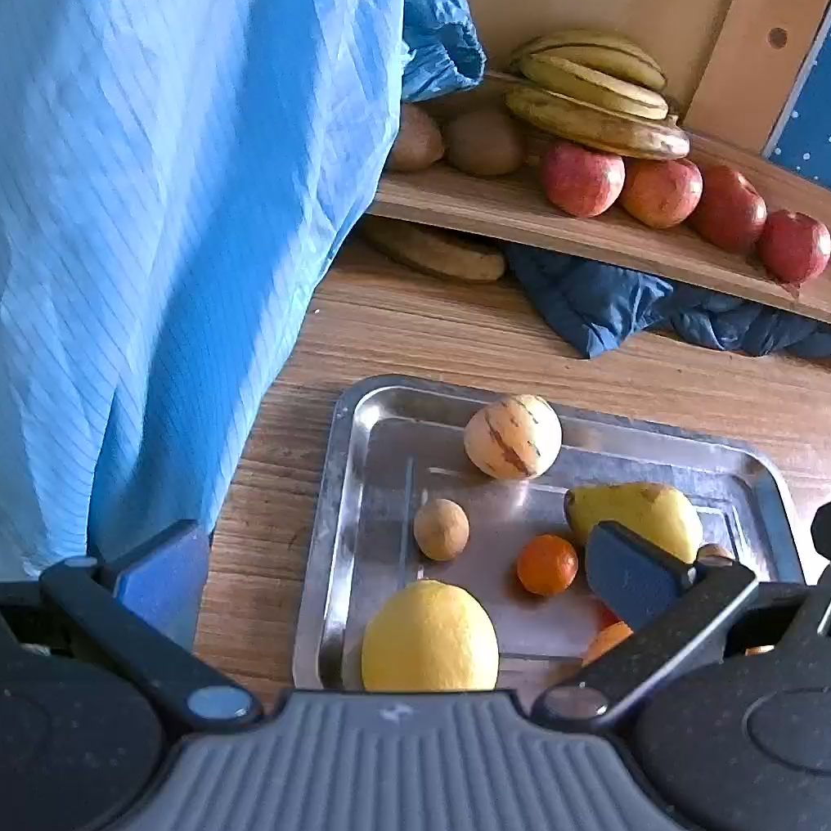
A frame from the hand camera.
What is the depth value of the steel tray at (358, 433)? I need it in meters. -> about 0.293 m
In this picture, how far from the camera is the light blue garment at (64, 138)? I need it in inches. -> about 5.2 in
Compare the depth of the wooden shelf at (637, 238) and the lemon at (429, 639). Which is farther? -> the wooden shelf
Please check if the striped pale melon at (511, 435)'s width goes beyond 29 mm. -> yes
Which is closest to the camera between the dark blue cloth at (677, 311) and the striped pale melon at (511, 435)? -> the striped pale melon
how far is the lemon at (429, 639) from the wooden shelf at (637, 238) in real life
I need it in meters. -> about 0.300 m
